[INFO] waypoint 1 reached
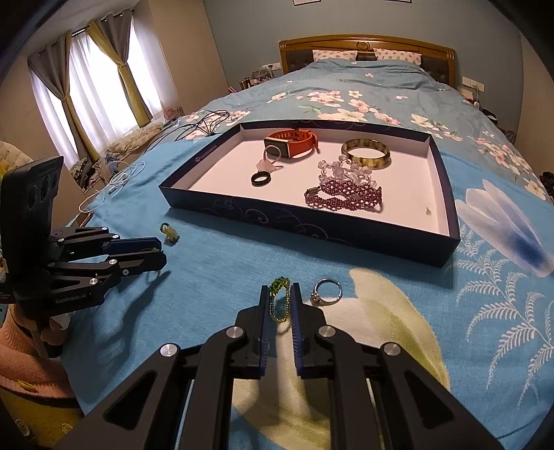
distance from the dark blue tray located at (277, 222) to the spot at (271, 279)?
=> It comes to 1.9 inches.
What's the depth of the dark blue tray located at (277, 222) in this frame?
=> 6.8 inches.
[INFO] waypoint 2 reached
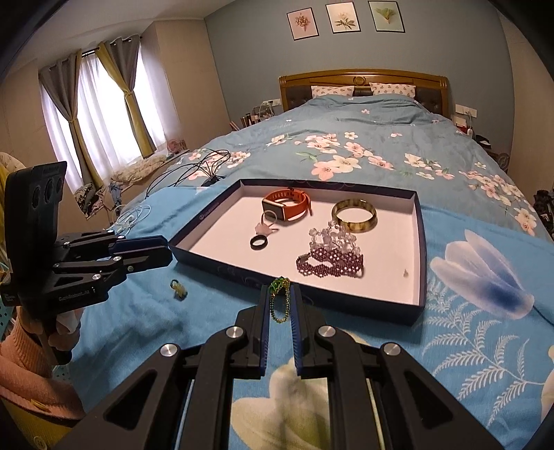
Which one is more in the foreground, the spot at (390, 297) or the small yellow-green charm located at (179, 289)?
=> The spot at (390, 297) is closer to the camera.
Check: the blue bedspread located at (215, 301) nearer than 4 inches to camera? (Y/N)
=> N
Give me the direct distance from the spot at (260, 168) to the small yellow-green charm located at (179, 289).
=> 18.9 inches or so.
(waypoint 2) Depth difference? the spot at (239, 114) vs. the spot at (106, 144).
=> Around 36.6 inches deeper.
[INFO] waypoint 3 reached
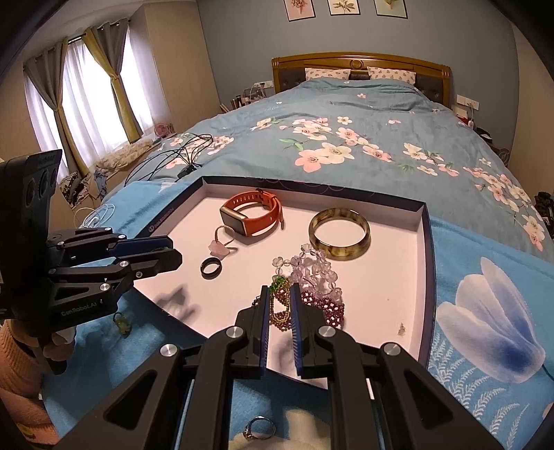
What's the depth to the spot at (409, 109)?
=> Looks like 40.9 inches.
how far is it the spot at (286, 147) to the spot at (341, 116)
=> 17.1 inches or so.
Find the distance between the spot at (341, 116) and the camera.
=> About 28.8 inches from the camera.
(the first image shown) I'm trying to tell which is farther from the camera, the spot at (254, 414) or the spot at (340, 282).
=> The spot at (340, 282).
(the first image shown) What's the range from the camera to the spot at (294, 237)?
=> 6.7 inches from the camera.
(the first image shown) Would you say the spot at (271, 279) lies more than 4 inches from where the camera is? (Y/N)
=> Y
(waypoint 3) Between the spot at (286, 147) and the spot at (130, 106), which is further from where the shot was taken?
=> It would be the spot at (130, 106).
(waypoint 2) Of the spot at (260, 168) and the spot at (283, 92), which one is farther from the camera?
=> It's the spot at (283, 92).
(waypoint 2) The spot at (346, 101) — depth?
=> The spot at (346, 101) sits about 59.3 inches away.
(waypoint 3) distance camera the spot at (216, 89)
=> The camera is 89.6 inches from the spot at (216, 89).
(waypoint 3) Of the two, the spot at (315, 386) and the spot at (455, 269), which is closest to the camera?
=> The spot at (315, 386), it seems.
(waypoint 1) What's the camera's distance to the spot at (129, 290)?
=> That's 6.6 inches.
